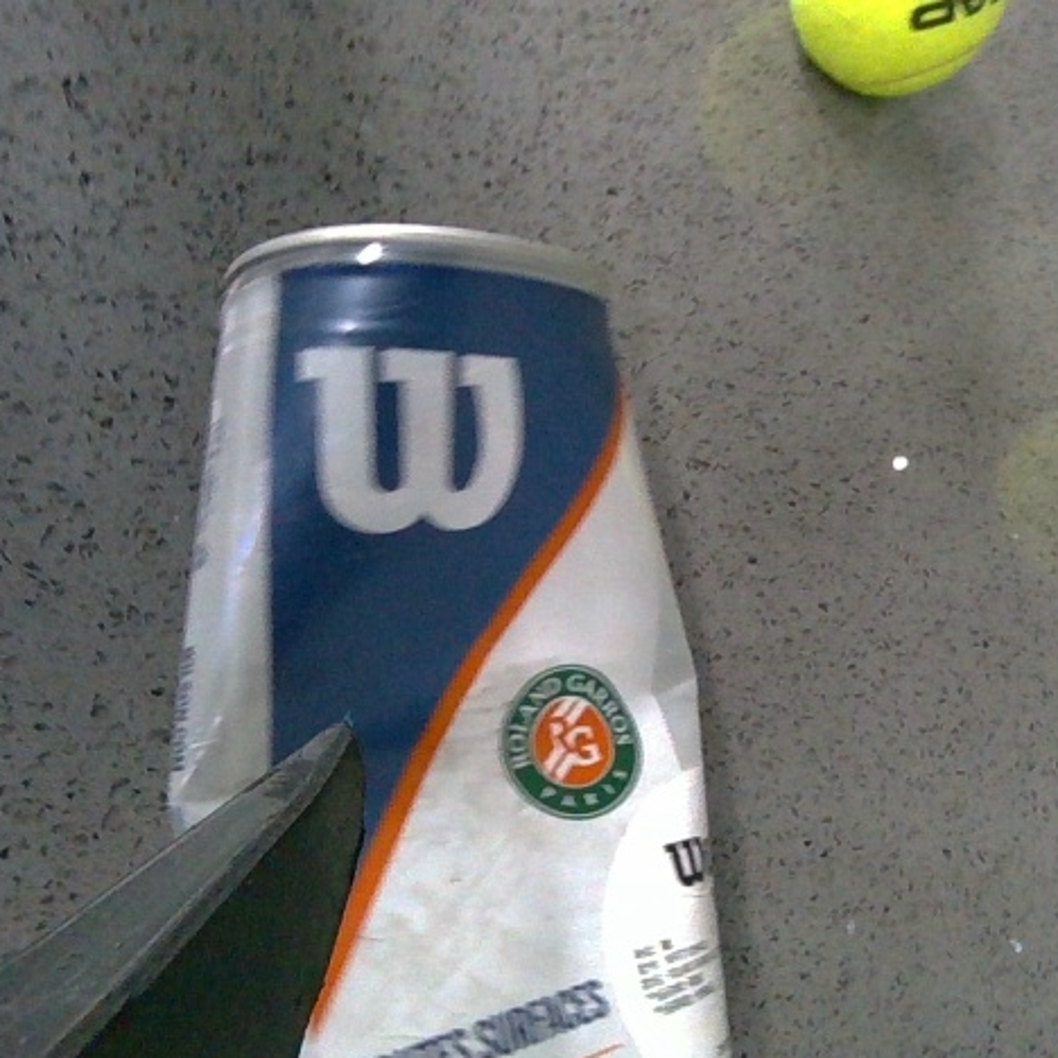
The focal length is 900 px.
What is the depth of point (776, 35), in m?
0.297
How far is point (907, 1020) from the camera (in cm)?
24.2
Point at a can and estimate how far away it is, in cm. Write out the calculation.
Position in the image: (439, 679)
Edges: (179, 689), (685, 640)
Size in pixels = √((685 - 179)² + (689 - 640)²) = 508 px
Physical size ≈ 9.7 cm
Depth = focal length × physical size / size in pixels = 900 × 9.7 / 508 = 17.2 cm
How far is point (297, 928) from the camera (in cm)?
8.5
